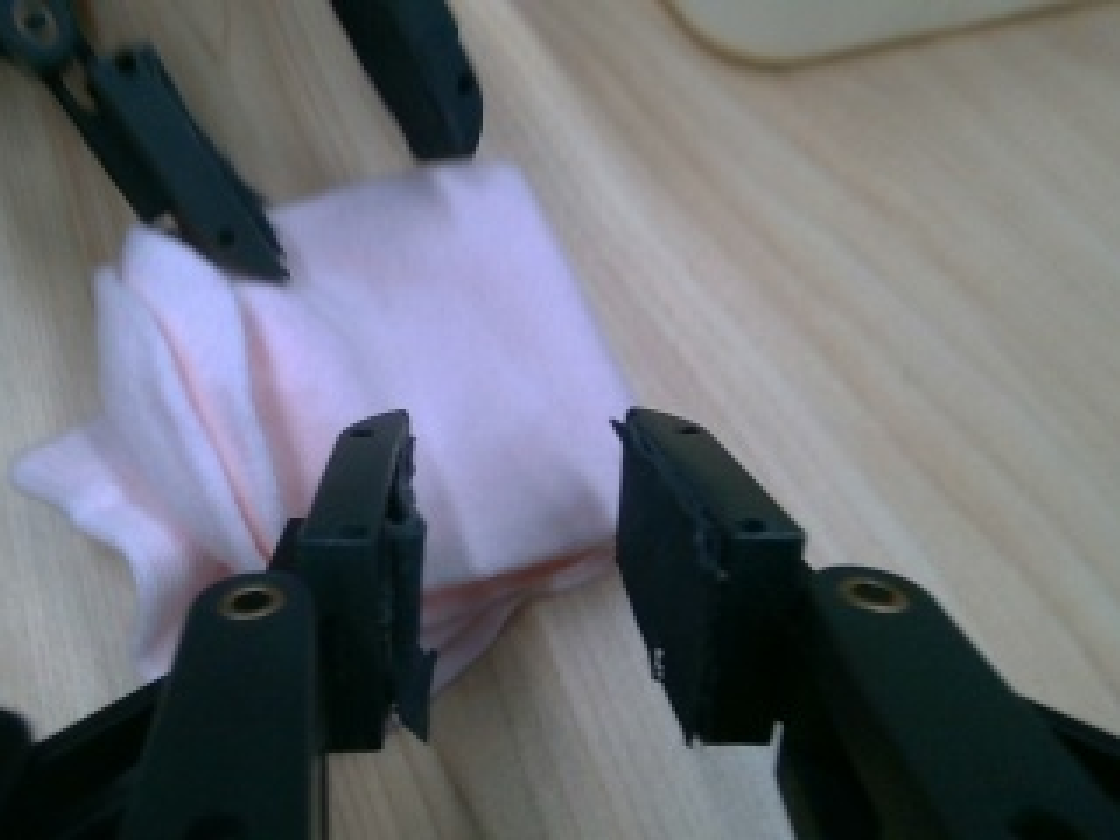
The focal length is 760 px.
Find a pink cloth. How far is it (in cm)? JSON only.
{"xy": [425, 323], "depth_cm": 11.8}
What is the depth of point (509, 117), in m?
0.182
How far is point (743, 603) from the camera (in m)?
0.067
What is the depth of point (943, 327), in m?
0.166
